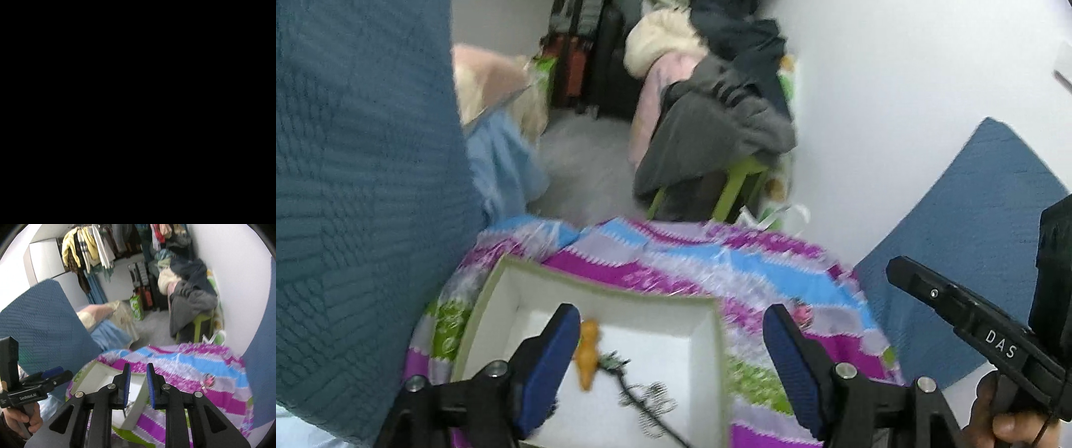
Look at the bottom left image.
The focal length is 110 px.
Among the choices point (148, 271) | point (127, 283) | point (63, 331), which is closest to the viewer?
point (63, 331)

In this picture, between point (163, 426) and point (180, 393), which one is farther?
point (163, 426)

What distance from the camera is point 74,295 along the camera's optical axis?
1939 mm

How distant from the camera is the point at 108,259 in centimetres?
94.2

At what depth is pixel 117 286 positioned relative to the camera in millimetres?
2154

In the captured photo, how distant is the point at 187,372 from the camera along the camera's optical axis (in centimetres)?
36.2

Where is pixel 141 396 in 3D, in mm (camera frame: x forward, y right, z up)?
(277, 15, -167)

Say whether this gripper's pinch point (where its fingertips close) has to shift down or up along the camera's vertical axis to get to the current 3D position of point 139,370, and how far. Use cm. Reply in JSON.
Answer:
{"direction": "down", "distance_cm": 8.8}

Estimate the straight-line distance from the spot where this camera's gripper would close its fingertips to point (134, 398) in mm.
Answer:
283

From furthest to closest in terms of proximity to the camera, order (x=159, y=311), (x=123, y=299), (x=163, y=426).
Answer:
1. (x=123, y=299)
2. (x=159, y=311)
3. (x=163, y=426)

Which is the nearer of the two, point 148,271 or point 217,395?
point 217,395

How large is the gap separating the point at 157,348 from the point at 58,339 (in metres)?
0.498

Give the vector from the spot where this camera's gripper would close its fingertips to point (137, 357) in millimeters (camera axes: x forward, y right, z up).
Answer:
(356, 2, -52)

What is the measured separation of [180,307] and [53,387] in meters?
0.791

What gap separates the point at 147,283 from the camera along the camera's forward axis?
1.425 metres

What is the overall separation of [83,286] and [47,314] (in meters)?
1.475

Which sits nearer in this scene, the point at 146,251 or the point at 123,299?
the point at 146,251

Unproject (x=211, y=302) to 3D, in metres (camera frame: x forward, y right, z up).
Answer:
(0.520, 0.470, 0.235)

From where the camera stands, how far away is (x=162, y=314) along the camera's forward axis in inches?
61.82

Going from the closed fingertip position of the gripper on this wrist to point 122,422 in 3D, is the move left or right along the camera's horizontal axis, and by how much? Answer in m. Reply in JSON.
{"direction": "left", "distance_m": 0.052}

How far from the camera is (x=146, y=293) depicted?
5.058 feet

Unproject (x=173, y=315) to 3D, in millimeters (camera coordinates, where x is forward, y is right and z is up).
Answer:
(806, 299, 192)

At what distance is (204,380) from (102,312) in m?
0.625

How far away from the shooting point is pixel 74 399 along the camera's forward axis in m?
0.056

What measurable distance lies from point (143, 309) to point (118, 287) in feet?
3.099

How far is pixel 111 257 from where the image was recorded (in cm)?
104.3

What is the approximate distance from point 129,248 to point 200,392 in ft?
5.148
